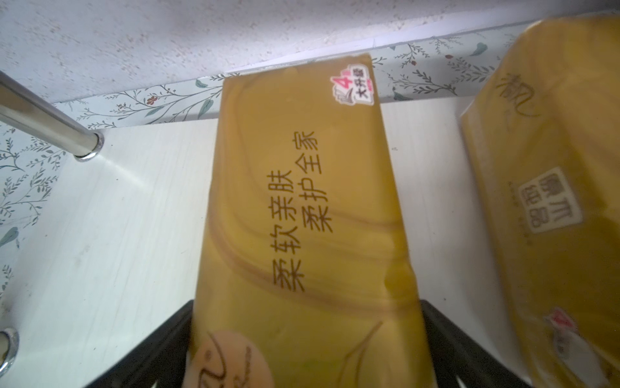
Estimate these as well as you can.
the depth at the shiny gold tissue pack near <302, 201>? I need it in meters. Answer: 0.084
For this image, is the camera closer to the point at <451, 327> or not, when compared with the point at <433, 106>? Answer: Yes
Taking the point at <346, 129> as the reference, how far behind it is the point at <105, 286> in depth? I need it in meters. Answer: 0.065
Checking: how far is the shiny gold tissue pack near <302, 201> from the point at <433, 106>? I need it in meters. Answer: 0.158
